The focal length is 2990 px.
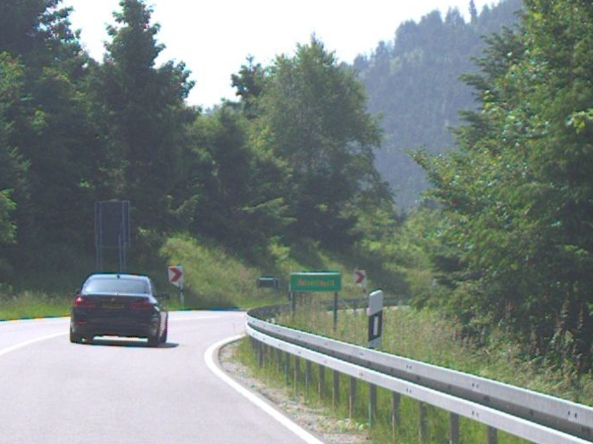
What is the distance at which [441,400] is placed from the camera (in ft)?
78.4

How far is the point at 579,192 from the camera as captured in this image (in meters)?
47.3

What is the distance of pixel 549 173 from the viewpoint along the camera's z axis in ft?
152

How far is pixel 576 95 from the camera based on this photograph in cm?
4721

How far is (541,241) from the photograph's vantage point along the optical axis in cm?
4692

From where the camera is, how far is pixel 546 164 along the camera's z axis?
50.9 metres
